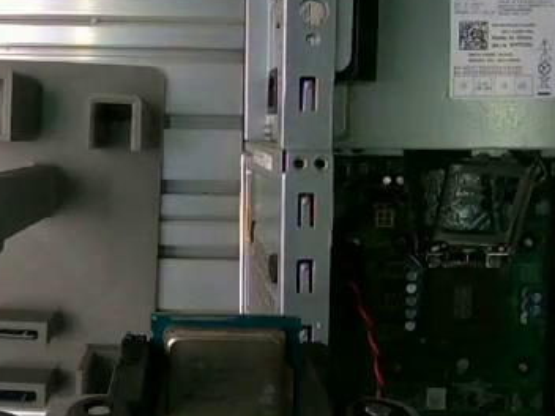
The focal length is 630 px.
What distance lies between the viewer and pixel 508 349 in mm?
394

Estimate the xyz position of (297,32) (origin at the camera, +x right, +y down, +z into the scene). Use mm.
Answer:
(6, -57, 202)

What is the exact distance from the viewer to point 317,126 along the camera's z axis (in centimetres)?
20.6

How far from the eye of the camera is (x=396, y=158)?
371 millimetres

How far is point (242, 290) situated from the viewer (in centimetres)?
37.9

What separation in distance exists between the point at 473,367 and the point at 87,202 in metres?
0.250

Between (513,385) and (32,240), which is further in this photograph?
(513,385)

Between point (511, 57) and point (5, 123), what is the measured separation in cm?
24.2

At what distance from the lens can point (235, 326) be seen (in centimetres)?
15.8

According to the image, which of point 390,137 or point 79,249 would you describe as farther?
point 79,249

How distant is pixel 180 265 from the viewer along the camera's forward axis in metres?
0.379

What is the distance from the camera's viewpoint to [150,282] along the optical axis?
1.226 ft

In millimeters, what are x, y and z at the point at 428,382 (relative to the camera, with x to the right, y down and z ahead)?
(88, 103, 391)

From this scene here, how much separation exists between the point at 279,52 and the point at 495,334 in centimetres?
25.4

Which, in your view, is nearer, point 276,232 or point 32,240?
point 276,232

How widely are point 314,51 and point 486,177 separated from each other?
209mm

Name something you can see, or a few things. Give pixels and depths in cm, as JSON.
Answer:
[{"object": "cpu", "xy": [226, 383], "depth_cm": 15.7}]

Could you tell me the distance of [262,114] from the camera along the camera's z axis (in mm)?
362
